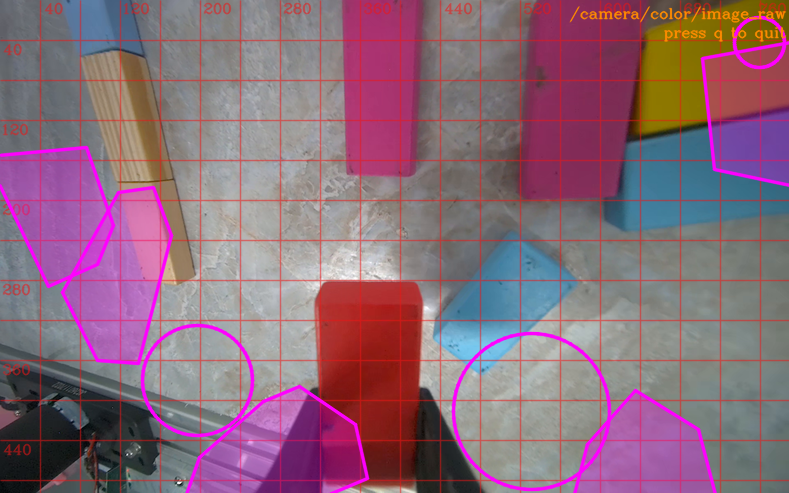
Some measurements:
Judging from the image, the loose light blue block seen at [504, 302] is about 58 mm long.
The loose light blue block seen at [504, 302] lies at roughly 118 mm from the camera.
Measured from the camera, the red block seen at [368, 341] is 75 mm away.
